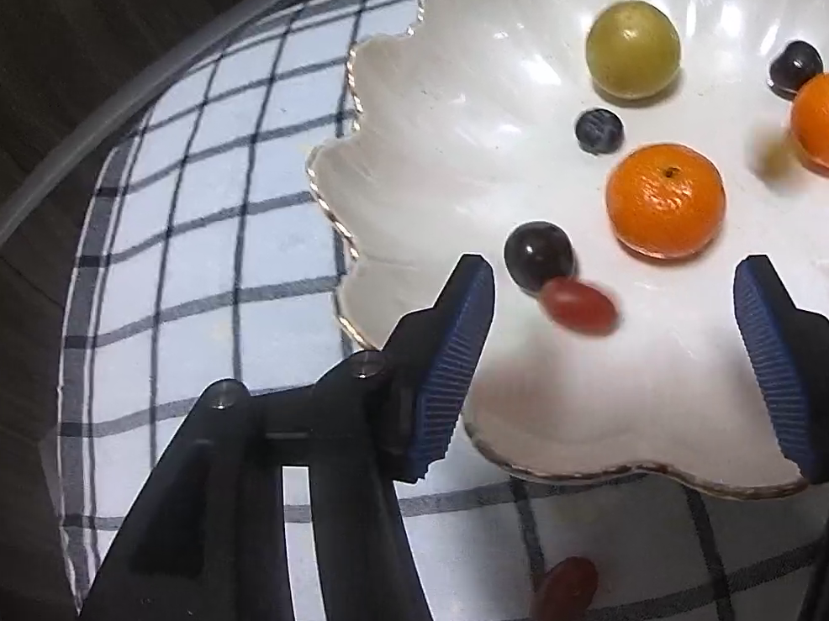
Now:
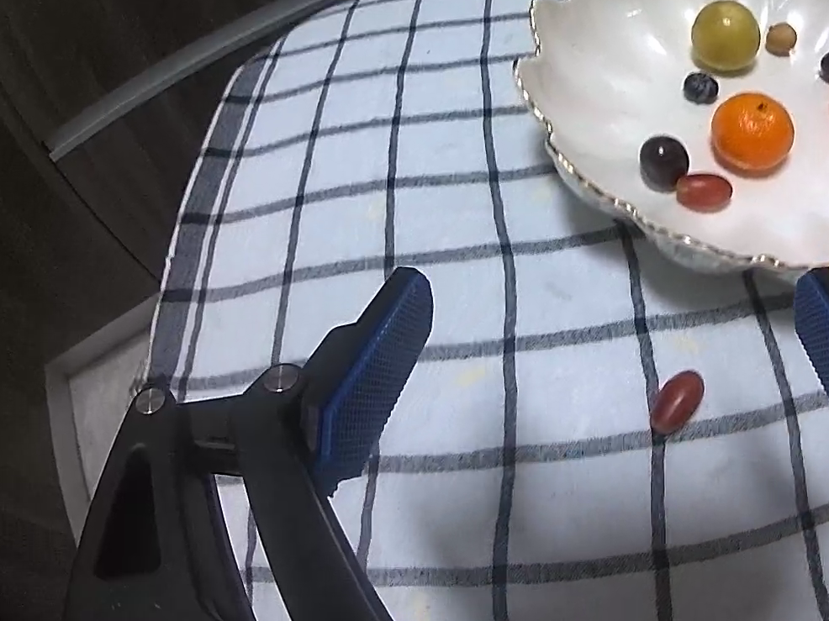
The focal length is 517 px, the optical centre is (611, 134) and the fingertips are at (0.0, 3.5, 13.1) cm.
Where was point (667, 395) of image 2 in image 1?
[555, 584]
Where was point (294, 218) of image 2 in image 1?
[153, 342]
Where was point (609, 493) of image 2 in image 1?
out of view
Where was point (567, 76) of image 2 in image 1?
[407, 140]
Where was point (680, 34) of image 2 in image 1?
[575, 52]
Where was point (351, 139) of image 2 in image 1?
[201, 237]
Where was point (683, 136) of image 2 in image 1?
[568, 217]
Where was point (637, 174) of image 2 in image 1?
[506, 275]
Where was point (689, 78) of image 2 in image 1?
[581, 119]
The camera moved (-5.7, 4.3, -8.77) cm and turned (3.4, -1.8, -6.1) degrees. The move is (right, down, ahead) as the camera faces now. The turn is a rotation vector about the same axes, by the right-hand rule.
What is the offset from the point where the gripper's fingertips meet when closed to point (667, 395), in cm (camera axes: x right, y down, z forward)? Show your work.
Same point in image 1: (555, 584)
Lens distortion: too large to triangulate
Estimated depth ≈ 19.7 cm
Right of the camera ≈ 2.4 cm
Down from the camera ≈ 11.0 cm
From the fingertips = (right, down, depth) - fingertips = (2.4, 11.0, 19.7) - (0.0, 3.5, 13.1) = (2.4, 7.5, 6.6) cm
Between the fingers? no
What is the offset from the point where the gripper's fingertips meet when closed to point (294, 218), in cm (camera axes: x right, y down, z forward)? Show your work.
Same point in image 1: (153, 342)
Lens distortion: too large to triangulate
Estimated depth ≈ 26.2 cm
Right of the camera ≈ -18.8 cm
Down from the camera ≈ 5.0 cm
From the fingertips = (right, down, depth) - fingertips = (-18.8, 5.0, 26.2) - (0.0, 3.5, 13.1) = (-18.8, 1.5, 13.1) cm
Between the fingers? no
